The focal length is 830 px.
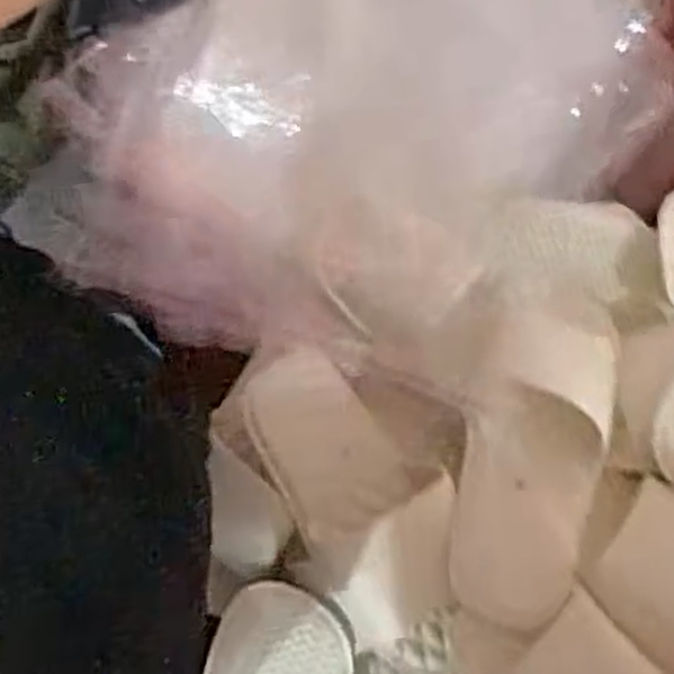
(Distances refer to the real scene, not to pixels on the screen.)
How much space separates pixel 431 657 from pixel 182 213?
360 mm

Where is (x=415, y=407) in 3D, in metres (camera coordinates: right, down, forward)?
(0.061, 0.049, 0.659)

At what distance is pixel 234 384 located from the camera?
0.68 meters

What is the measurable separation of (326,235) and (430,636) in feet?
0.96

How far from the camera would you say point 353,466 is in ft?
1.98

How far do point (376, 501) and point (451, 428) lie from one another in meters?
0.08

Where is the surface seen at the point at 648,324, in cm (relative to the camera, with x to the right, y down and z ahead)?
(24.2, -1.5, 65.5)

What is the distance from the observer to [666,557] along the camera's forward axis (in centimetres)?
58.4

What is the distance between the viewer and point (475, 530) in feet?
1.85

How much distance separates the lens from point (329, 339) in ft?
2.19

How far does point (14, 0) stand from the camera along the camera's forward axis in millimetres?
437

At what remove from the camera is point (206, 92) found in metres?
0.61

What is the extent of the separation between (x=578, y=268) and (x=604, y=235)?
0.03m

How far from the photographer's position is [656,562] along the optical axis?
58.6 centimetres

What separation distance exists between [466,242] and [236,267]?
181 mm

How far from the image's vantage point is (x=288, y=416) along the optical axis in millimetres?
611

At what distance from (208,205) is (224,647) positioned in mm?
313

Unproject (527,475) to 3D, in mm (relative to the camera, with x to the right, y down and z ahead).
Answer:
(124, 84, 564)
